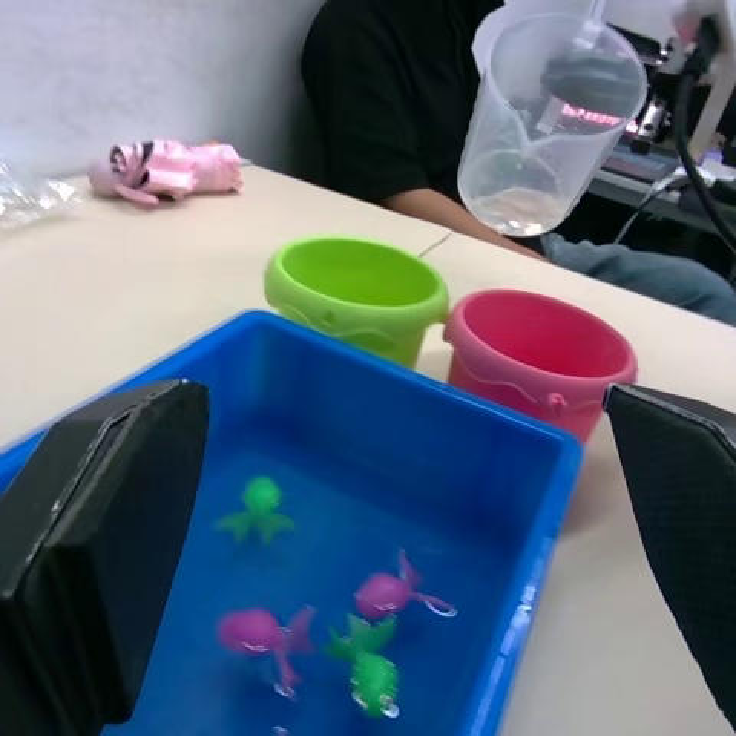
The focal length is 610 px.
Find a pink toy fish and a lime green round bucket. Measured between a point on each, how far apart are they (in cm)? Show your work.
Pink toy fish: at (250, 632), depth ≈ 23.2 cm
Lime green round bucket: at (367, 292), depth ≈ 44.3 cm
Difference across the image ≈ 16.2 cm
Depth difference = 44.3 - 23.2 = 21.1 cm
Distance = √(difference across the image² + depth difference²) = √(16.2² + 21.1²) = 26.6 cm
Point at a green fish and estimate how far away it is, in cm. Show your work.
Location: (373, 681)
Edge pixels: (361, 620), (361, 709)
Size in pixels = 709 - 620 = 89 px
Physical size ≈ 3.5 cm
Distance from the camera = focal length × physical size / size in pixels = 610 × 3.5 / 89 = 24.0 cm
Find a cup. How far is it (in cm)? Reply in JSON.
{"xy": [551, 338], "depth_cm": 40.6}
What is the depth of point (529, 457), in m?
0.300
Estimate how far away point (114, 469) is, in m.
0.065
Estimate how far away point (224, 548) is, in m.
0.278
